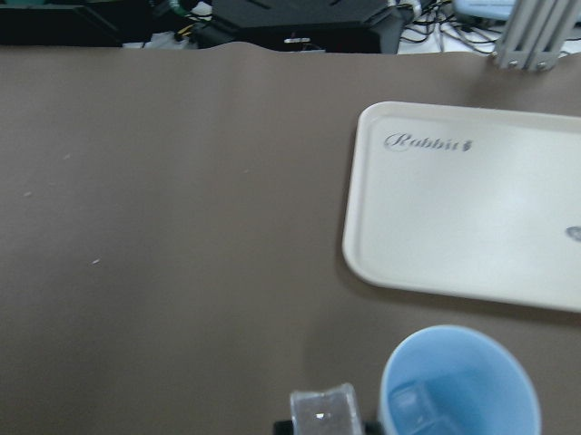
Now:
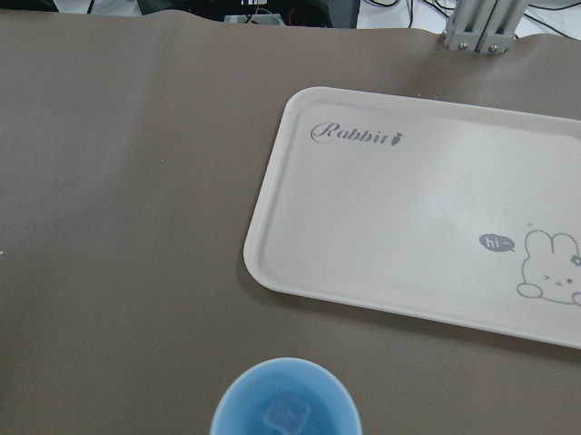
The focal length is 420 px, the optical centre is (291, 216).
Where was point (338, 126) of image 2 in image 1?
[410, 136]
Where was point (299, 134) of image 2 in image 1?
[373, 144]
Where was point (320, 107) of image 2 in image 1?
[388, 120]
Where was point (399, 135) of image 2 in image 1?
[470, 142]
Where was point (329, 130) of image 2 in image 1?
[401, 139]
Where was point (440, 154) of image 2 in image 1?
[511, 157]
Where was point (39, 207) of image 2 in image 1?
[131, 216]
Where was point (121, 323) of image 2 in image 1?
[228, 322]
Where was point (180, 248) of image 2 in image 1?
[276, 250]
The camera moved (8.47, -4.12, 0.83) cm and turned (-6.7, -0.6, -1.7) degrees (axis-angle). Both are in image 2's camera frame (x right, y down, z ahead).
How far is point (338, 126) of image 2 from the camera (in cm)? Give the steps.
In image 1: (410, 136)
Lens distortion: small
Without the rotation = (410, 136) rotated by (6.7, 0.6, 1.7) degrees = (421, 87)
Disparity in x = 421 - 338 = 83 px
Pixels from centre = 421 - 291 = 130 px
Depth = (focal length × move right - pixels from centre × move ahead) / disparity = (420 × 8.47 - 130 × 0.83) / 83 = (3557.4 - 107.9) / 83 = 3449.5 / 83 = 41.6 cm
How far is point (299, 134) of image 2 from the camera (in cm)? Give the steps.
In image 1: (373, 144)
Lens distortion: small
Without the rotation = (373, 144) rotated by (6.7, 0.6, 1.7) degrees = (383, 95)
Disparity in x = 383 - 299 = 84 px
Pixels from centre = 383 - 291 = 92 px
Depth = (focal length × move right - pixels from centre × move ahead) / disparity = (420 × 8.47 - 92 × 0.83) / 84 = (3557.4 - 76.36) / 84 = 3481.04 / 84 = 41.4 cm
